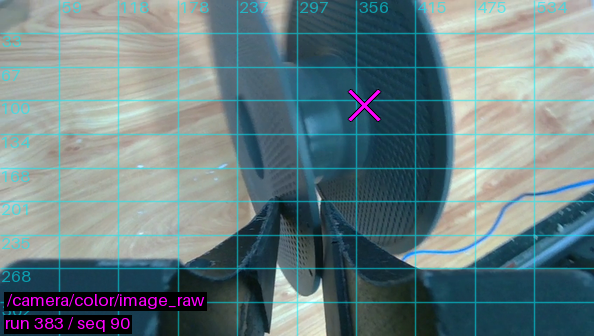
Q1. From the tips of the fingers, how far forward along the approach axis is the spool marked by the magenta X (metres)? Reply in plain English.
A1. To be level with the spool marked by the magenta X, the gripper must still advance 0.042 meters.

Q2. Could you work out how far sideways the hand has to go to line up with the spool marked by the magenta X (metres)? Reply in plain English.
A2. In the left-right direction, the spool marked by the magenta X is displaced from the claw by 0.033 meters to the right.

